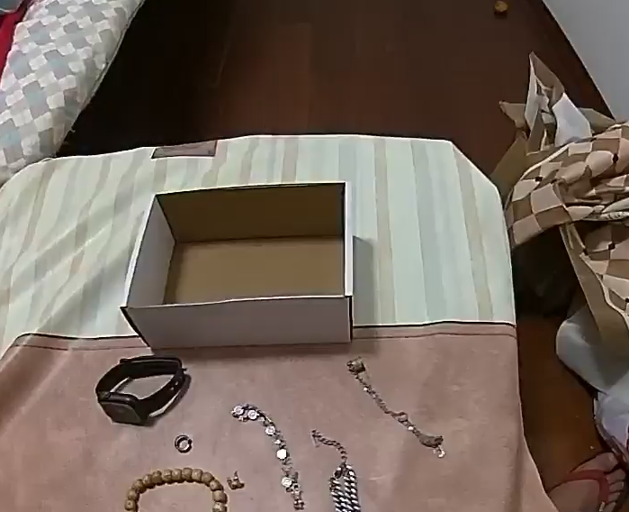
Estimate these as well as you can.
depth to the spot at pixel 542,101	38.9 in
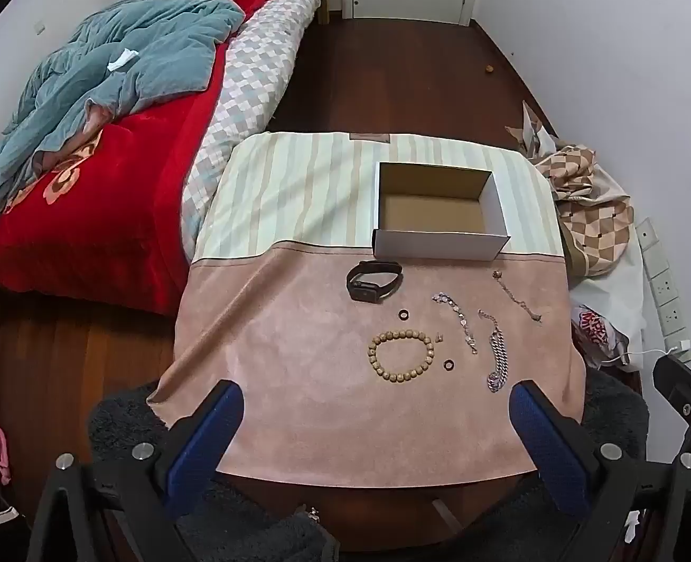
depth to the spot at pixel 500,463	13.0 in
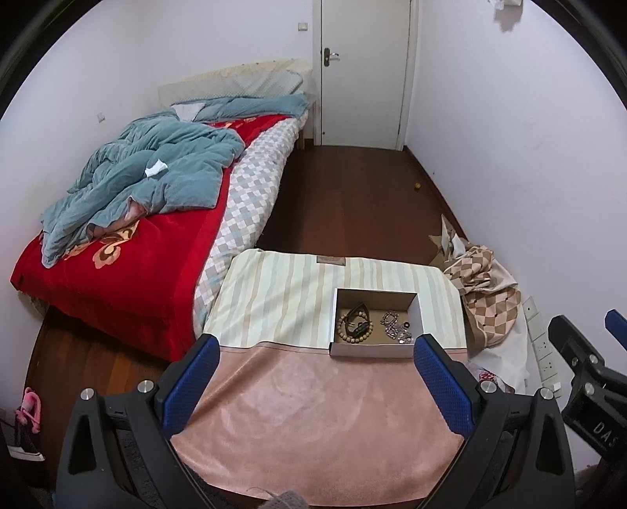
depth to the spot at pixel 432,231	55.0 in
